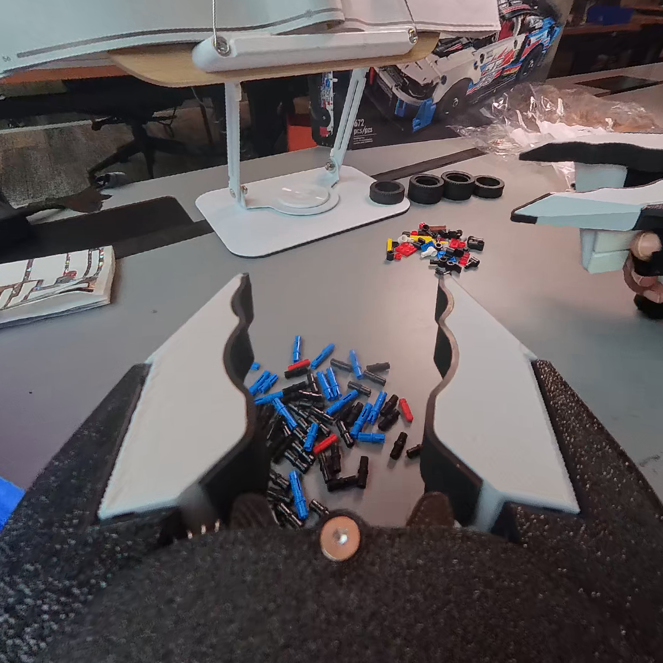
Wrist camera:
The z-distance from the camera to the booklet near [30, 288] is 30.1 centimeters.
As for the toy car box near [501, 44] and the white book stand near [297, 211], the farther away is the toy car box.
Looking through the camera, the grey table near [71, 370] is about 25.4 centimeters away.
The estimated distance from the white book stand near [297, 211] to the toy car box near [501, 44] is 45.6 centimeters.
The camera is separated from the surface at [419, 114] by 55.0 centimeters.
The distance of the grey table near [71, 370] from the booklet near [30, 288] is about 10.3 centimeters.
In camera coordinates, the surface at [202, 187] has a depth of 46.0 centimeters.
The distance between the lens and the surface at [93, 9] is 21.2 centimeters.
